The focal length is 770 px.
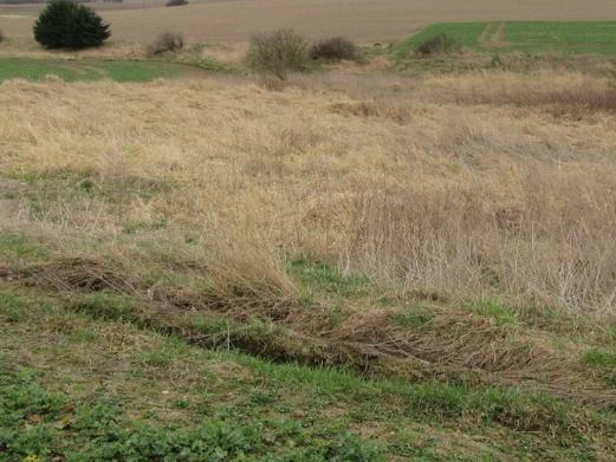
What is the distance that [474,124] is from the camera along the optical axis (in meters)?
21.9

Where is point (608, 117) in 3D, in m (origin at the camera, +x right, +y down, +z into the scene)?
(10.30, -3.90, 26.15)

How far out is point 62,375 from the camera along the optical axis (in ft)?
14.8

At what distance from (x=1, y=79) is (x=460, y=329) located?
38030mm

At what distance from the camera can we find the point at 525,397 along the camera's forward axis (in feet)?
15.0

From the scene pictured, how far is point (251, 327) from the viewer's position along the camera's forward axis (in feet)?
18.0

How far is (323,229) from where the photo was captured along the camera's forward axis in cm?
871

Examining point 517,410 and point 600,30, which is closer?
point 517,410

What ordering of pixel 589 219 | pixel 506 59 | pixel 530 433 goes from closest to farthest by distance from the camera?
pixel 530 433
pixel 589 219
pixel 506 59

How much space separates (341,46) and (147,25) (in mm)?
28937

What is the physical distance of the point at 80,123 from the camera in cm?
2046

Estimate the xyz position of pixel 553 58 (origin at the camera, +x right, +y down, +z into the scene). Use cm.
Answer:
(1430, -1004, 4415)

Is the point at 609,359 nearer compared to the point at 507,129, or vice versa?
the point at 609,359

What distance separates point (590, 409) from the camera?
177 inches

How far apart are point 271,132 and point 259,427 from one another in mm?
15230

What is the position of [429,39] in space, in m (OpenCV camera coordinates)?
(8.25, -12.98, 51.51)

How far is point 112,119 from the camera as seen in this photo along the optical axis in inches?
859

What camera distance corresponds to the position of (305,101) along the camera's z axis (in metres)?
29.8

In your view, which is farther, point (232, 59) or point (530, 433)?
point (232, 59)

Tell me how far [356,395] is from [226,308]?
5.33 feet

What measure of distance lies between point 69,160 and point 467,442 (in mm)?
12179

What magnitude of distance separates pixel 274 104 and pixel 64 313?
2316 cm

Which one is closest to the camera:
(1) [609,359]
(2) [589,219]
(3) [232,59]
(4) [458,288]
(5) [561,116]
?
(1) [609,359]
